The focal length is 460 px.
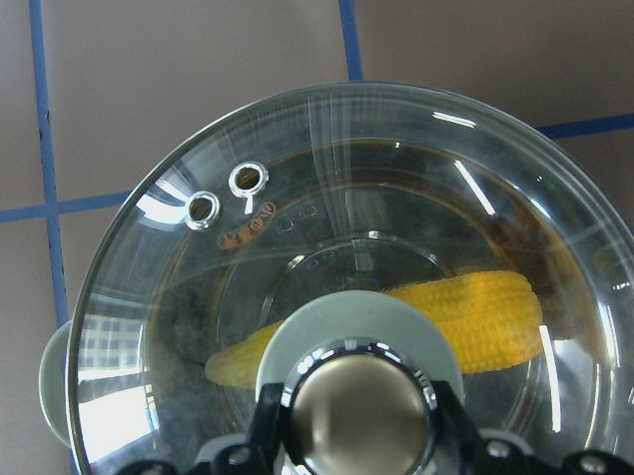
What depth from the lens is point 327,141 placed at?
0.209 metres

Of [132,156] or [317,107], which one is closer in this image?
[317,107]

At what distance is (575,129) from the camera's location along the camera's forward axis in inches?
12.28

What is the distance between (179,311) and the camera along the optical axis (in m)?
0.223

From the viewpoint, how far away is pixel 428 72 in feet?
1.068

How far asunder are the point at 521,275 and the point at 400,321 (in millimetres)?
94

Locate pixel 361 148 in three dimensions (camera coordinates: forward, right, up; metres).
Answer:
(0.210, 0.021, 0.041)

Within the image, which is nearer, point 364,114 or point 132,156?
point 364,114

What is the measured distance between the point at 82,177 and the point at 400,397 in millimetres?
316

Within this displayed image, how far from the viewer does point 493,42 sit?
0.321 meters

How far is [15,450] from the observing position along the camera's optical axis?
13.84 inches

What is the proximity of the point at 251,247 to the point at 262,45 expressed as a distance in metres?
0.182

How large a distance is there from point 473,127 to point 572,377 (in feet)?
0.388

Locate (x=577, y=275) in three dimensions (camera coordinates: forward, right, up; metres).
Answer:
(0.196, 0.112, -0.016)

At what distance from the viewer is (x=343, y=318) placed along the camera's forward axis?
157 mm

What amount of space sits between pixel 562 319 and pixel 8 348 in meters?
0.381

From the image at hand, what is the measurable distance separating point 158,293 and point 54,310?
0.616 ft

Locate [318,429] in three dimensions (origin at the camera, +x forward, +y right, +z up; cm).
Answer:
(13.1, 0.1, -5.4)

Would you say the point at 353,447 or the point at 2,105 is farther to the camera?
the point at 2,105

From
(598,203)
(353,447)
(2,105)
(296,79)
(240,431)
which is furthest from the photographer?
(2,105)

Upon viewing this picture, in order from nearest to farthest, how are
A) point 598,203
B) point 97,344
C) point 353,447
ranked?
point 353,447
point 598,203
point 97,344

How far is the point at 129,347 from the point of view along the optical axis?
21.0cm

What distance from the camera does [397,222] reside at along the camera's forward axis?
0.237 metres
